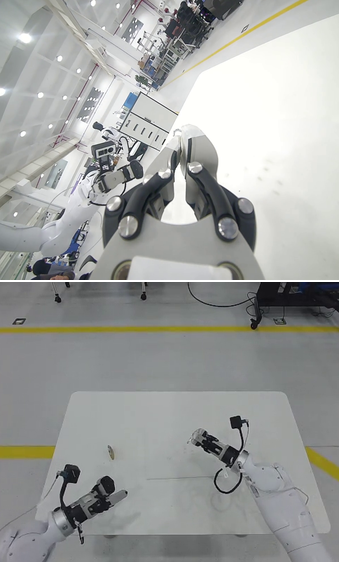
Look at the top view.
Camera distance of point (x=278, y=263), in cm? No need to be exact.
Point (x=278, y=263) sits about 14 centimetres away.
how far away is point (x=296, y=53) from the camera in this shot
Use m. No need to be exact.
It's about 0.23 metres away.
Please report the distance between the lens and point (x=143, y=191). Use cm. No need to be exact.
8 centimetres, roughly.
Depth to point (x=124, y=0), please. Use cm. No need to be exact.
The depth is 503 centimetres.
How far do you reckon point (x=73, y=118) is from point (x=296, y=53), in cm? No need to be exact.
Approximately 735 centimetres.
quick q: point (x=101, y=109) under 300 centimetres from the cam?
no
